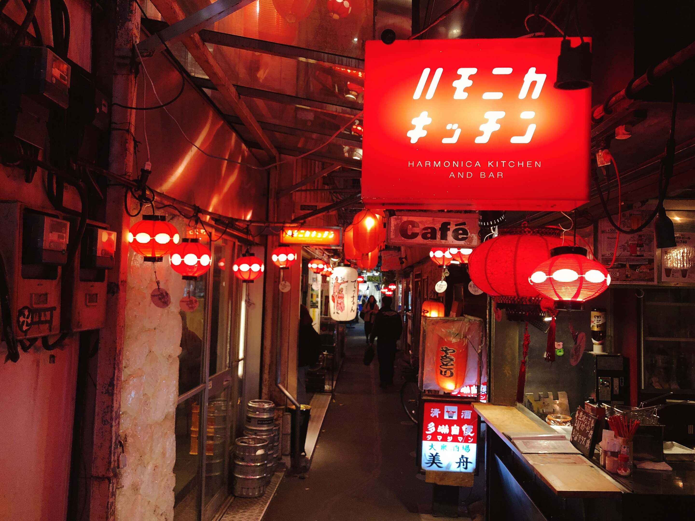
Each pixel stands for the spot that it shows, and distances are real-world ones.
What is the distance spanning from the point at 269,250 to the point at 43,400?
5.80 metres

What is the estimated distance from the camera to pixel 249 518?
20.6ft

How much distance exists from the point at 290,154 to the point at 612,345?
20.8 feet

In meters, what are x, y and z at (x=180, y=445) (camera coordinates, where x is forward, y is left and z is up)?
(5.43, 1.90, -2.12)

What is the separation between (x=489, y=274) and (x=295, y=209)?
6.14 meters

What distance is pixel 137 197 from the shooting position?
140 inches

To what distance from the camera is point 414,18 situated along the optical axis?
4.42 m

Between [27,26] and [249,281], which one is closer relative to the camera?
[27,26]

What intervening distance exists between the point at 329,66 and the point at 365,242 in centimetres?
307

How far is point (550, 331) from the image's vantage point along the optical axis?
4242 mm

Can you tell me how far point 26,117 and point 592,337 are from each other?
7575 millimetres

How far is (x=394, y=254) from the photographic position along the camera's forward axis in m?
18.2

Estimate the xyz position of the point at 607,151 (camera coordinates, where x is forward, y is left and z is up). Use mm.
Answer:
(3633, -1990, 837)

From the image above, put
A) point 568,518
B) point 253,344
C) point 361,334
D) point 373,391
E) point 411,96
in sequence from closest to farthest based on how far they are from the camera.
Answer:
point 411,96 → point 568,518 → point 253,344 → point 373,391 → point 361,334

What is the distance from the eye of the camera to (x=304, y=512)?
21.6 ft

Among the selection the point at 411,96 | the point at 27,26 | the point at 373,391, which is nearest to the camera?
the point at 27,26

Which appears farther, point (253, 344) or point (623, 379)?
point (253, 344)

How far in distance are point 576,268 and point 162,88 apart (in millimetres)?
3731

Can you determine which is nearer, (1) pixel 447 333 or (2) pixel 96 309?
(2) pixel 96 309

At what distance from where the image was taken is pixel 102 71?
339 centimetres

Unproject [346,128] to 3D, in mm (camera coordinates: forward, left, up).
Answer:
(6609, 8, 1843)

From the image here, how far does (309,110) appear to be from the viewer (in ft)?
20.1

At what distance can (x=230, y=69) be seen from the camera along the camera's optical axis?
5.13 meters
